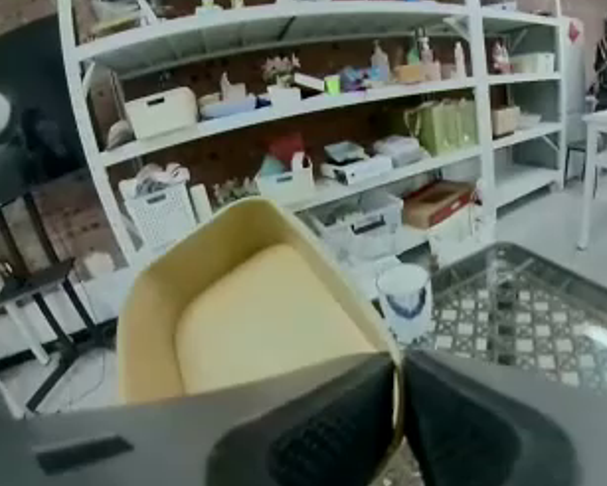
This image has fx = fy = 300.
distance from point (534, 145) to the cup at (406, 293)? ~266 cm
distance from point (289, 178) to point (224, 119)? ~36 cm
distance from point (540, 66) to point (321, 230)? ~194 cm
